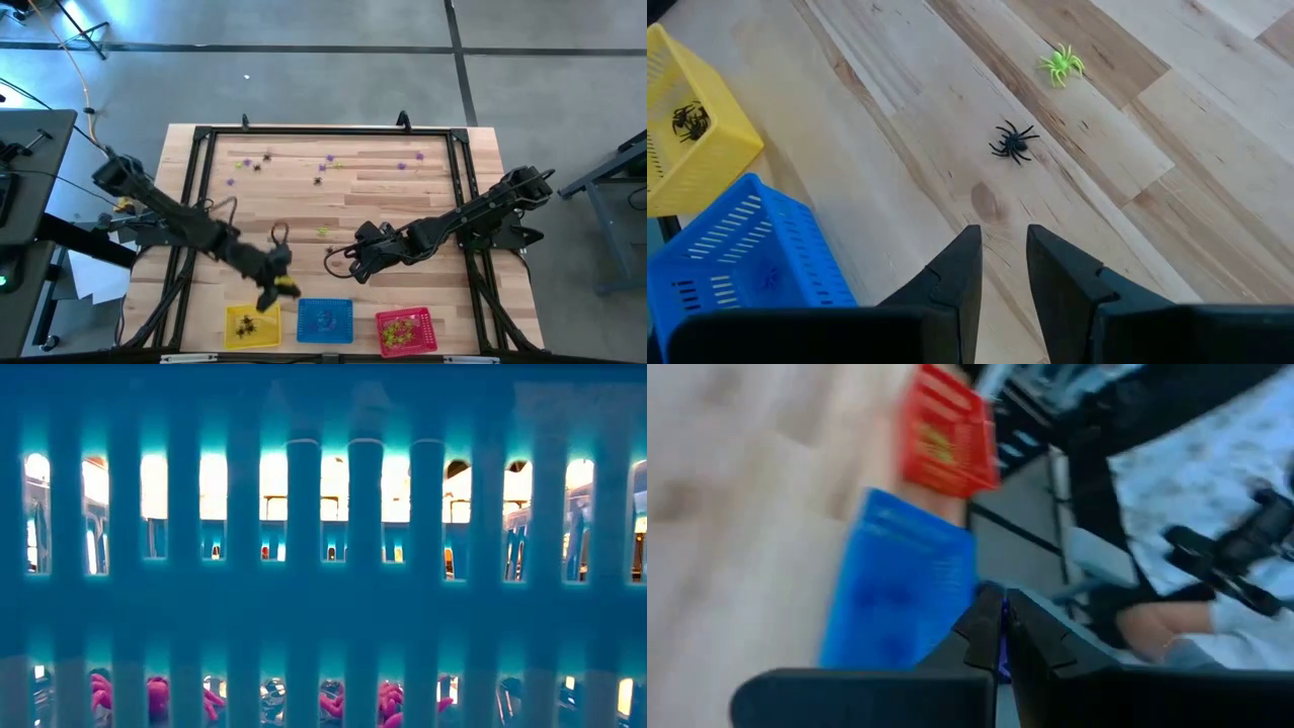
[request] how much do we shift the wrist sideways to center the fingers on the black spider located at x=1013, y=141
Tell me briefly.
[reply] Close to 1.5 cm right.
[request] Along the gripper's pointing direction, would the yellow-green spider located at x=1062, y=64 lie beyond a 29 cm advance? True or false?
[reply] false
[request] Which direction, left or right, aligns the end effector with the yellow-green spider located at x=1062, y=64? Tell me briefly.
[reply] Right, as far as I can tell.
